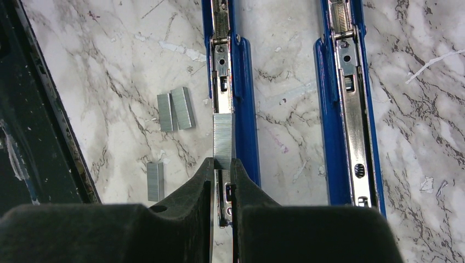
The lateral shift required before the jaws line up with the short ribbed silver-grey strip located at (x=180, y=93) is forty millimetres left.
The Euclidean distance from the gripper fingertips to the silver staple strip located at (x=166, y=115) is eighty-four millimetres.
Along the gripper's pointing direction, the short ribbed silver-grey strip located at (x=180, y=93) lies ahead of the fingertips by seventy-three millimetres.
